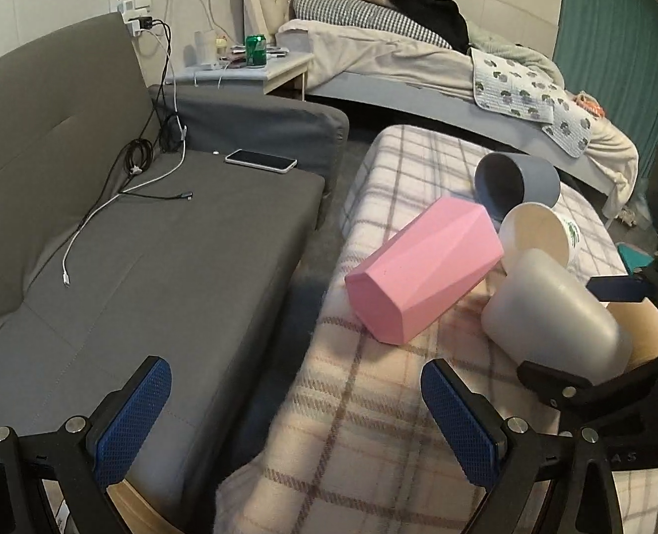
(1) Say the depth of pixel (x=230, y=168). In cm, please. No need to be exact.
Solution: 66
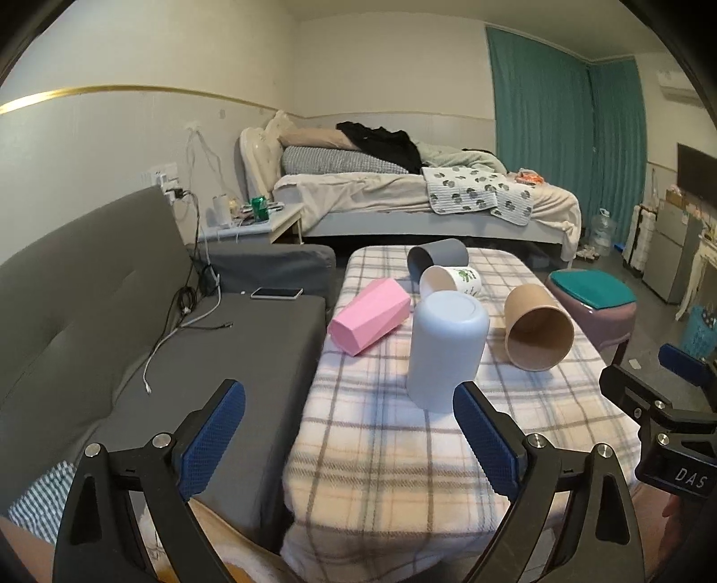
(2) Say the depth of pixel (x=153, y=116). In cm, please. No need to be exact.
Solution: 67
